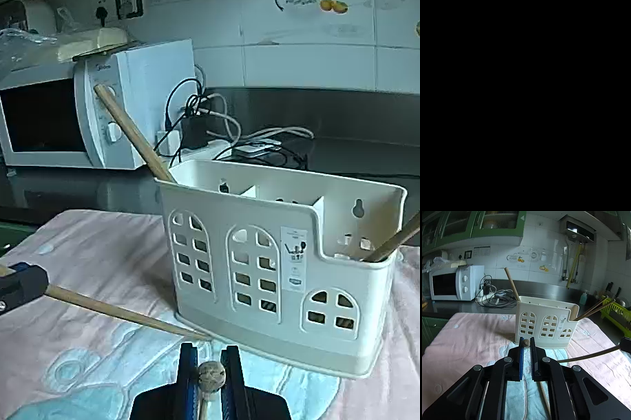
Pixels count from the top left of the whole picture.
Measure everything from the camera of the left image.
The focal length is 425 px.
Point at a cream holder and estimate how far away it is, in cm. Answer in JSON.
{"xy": [273, 266], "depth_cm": 30.4}
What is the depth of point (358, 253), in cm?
32.2
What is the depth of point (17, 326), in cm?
41.2
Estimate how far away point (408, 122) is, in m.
0.86
